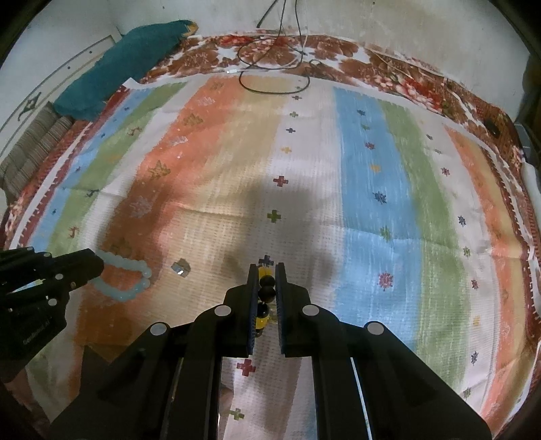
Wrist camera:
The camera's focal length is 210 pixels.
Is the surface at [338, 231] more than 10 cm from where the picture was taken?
yes
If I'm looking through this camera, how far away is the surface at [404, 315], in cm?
~18.5 cm
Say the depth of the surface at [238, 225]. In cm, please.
~24.3 cm
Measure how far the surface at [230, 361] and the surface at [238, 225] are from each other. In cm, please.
~15.3 cm
